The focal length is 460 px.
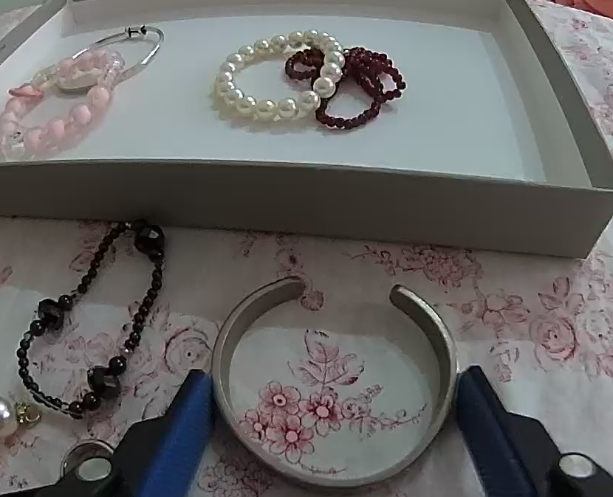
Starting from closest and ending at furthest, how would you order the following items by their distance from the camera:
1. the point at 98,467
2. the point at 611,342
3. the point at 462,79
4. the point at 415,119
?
the point at 98,467, the point at 611,342, the point at 415,119, the point at 462,79

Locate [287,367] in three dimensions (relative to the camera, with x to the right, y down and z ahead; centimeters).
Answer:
(-0.6, 3.4, 12.7)

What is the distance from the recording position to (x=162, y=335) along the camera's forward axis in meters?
0.135

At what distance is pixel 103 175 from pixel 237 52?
13.1 centimetres

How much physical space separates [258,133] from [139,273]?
0.079 meters

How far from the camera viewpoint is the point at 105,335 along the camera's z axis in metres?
0.136

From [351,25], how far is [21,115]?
0.200 meters

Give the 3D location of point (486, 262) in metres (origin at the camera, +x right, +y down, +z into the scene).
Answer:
(0.060, 0.004, 0.145)

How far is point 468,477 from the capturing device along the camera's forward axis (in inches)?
4.06

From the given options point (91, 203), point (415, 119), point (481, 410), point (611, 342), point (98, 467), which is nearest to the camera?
point (98, 467)

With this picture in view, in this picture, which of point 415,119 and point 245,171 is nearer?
point 245,171

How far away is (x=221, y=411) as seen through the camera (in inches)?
4.52

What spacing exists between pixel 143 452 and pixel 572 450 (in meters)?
0.111

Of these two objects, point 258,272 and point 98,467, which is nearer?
point 98,467

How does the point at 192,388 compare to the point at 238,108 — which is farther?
the point at 238,108

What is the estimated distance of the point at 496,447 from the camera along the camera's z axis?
7.9 cm

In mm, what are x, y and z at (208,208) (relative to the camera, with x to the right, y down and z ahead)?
(-32, -13, 147)

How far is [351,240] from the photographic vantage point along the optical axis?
6.02 inches

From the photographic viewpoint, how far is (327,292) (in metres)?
0.141

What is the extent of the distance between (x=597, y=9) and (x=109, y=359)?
1.150m

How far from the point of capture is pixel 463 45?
0.235 metres

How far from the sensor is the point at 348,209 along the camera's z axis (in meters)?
0.138

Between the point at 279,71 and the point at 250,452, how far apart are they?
7.12 inches
